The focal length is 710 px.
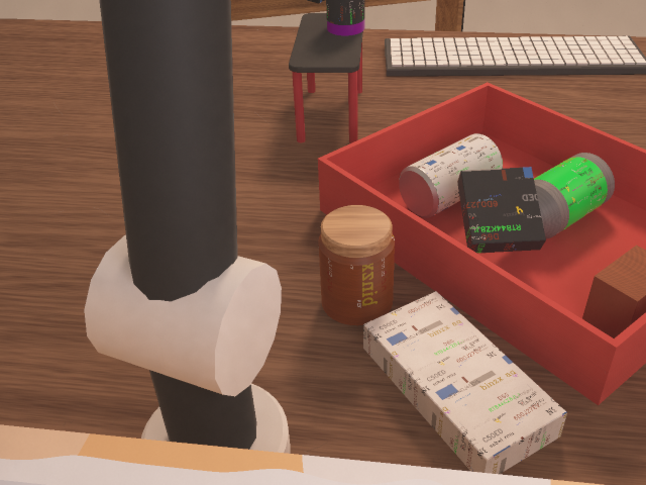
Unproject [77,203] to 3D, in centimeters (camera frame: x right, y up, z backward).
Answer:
(-31.3, 5.0, -90.9)

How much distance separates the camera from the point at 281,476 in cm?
22.2

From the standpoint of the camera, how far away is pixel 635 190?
2.776ft

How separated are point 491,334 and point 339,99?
21.15 inches

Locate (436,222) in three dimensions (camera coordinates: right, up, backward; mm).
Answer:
(136, 24, -843)

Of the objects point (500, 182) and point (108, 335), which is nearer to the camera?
point (108, 335)

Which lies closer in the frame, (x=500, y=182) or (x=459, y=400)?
(x=459, y=400)

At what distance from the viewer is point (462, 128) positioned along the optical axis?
0.975 meters

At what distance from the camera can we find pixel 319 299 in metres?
0.750

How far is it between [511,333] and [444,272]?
0.093 m

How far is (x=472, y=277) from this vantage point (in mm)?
692

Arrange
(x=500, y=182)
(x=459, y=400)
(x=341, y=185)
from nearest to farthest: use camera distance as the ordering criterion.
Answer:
(x=459, y=400) → (x=500, y=182) → (x=341, y=185)

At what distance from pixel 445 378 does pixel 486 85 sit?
499mm

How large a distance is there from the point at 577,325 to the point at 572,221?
0.220 meters

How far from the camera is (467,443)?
1.858 feet

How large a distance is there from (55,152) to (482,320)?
0.655m

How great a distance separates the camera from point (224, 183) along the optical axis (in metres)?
0.429

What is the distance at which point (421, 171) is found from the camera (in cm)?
81.4

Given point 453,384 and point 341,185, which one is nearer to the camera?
point 453,384

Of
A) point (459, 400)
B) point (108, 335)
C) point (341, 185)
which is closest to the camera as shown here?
point (108, 335)

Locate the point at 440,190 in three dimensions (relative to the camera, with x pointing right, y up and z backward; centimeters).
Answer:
(13.6, 6.0, -81.2)

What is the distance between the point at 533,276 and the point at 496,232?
0.075m

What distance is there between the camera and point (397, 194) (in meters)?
0.893
